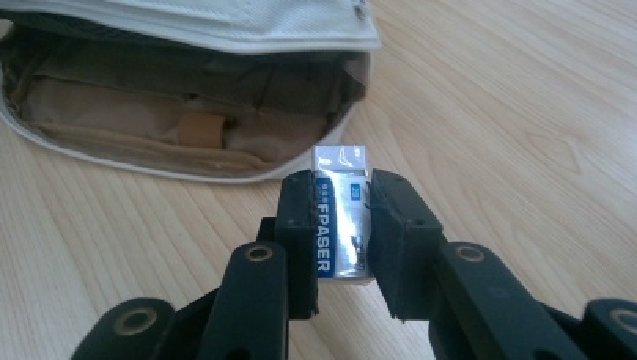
> What's the spatial distance between point x=460, y=187 and the small eraser at pixel x=343, y=211?
0.102 m
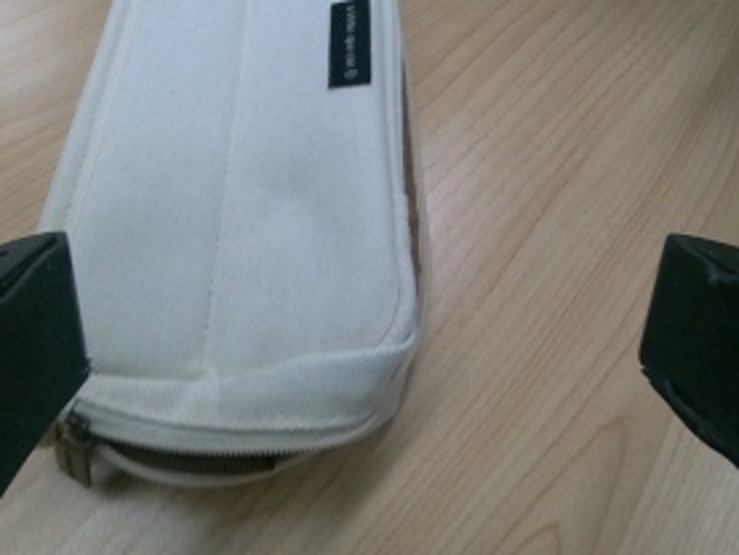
> What's the spatial distance between point x=412, y=60 and the black label at pixel x=350, y=44?
0.087 m
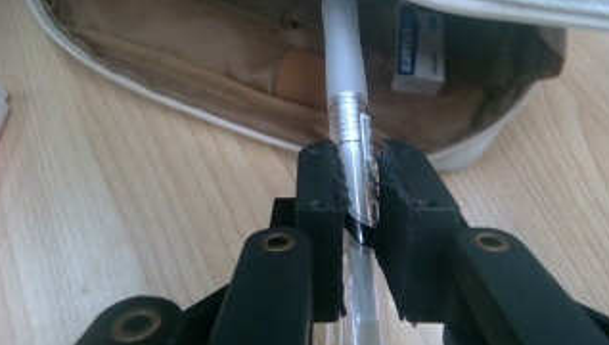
> What's the spatial distance between point x=460, y=52 and the white eraser at pixel x=414, y=56?
0.024 m
